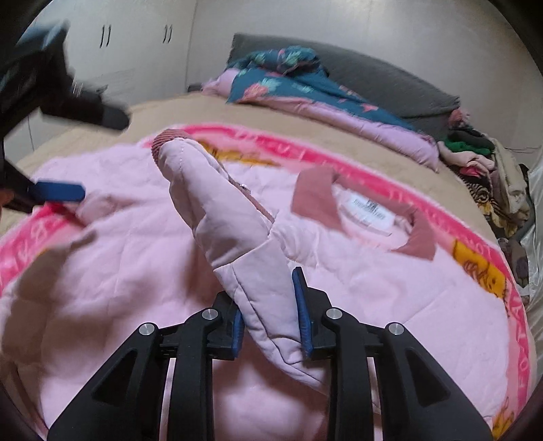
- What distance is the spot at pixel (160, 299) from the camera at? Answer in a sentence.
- Along the camera's viewing axis, the spot at pixel (160, 299) is 13.6 centimeters out.
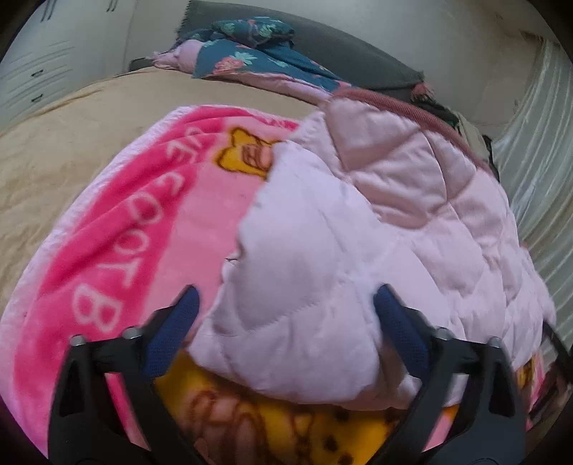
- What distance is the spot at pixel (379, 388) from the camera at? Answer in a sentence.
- Along the camera's viewing axis, the spot at pixel (379, 388) is 8.2 centimeters out.
